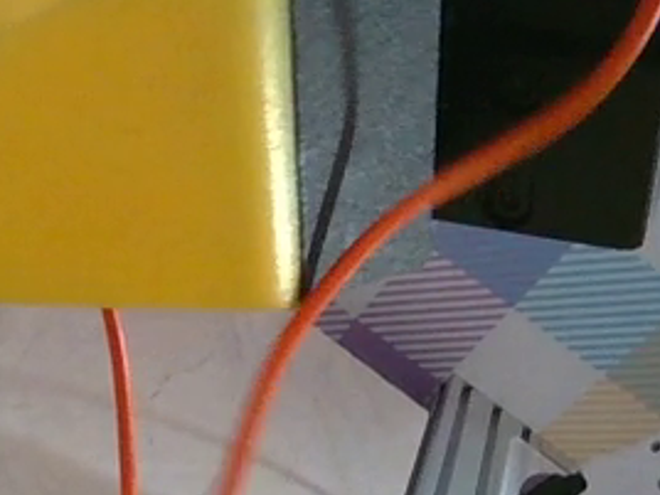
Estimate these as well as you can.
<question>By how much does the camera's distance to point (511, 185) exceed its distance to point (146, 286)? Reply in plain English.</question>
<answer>Relative to point (146, 286), point (511, 185) is further back by 54 mm.</answer>
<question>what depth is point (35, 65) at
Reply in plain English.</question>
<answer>The distance from the camera to point (35, 65) is 65 mm.</answer>
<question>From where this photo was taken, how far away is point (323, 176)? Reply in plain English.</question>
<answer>The distance from the camera to point (323, 176) is 81 mm.</answer>
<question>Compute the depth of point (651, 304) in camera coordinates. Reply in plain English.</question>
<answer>From the lens, point (651, 304) is about 757 mm away.</answer>
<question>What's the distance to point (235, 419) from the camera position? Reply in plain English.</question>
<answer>From the viewpoint of this photo, point (235, 419) is 600 mm away.</answer>
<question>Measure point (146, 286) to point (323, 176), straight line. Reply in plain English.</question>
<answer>The actual distance between point (146, 286) and point (323, 176) is close to 17 mm.</answer>
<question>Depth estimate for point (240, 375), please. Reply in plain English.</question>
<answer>The photo places point (240, 375) at a depth of 637 mm.</answer>
